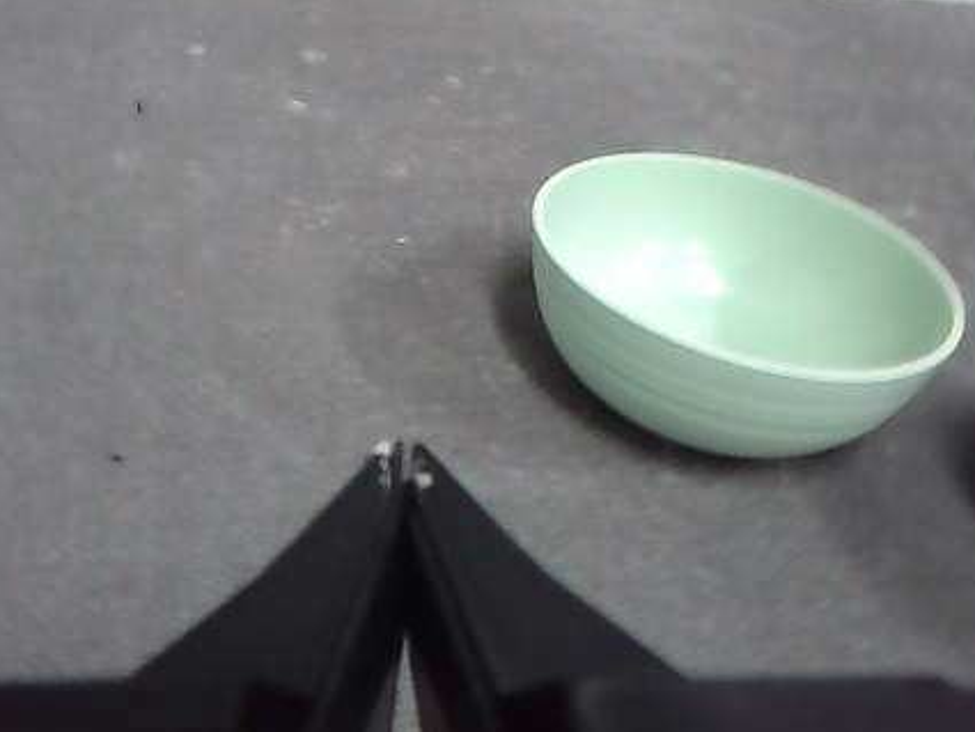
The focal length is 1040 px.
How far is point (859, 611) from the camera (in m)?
0.290
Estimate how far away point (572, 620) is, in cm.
8.7
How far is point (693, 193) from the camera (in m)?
0.396
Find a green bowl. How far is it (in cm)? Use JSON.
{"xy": [755, 315], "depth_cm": 38.8}
